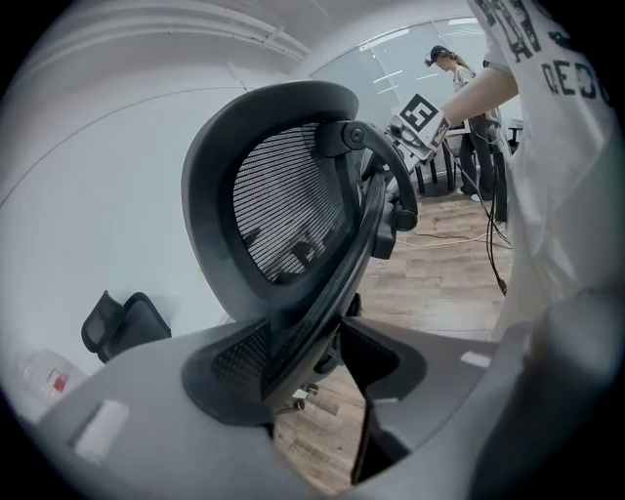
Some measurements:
What's the depth to point (426, 319) (cm)? Answer in a sentence.
Answer: The distance from the camera to point (426, 319) is 72.1 centimeters.
Need the closer of point (440, 276) and point (420, 264) to the camera. Answer in a sentence.
Answer: For point (440, 276) versus point (420, 264), closer to the camera is point (440, 276).
Taking depth into account, what's the distance between point (426, 319) and point (396, 131) (cm)? Answer in a sentence.
Answer: Point (426, 319) and point (396, 131) are 101.8 centimeters apart.
What's the distance to point (187, 279) from the camera position (cm)? Answer in a sentence.
Answer: From where the picture was taken, point (187, 279) is about 76.5 centimeters away.
What depth would a depth sensor at the camera report for point (443, 222) (cm)? Answer in a sentence.
Answer: The distance between the lens and point (443, 222) is 118.0 centimeters.
camera to point (396, 131) distance pls
Give it in cm. Answer in a sentence.
Answer: The camera sees point (396, 131) at a depth of 21.3 centimeters.
How far is it from point (185, 319) over to point (420, 264) (cm)? Answer in a sentence.
Answer: The distance from point (185, 319) to point (420, 264) is 176.1 centimeters.
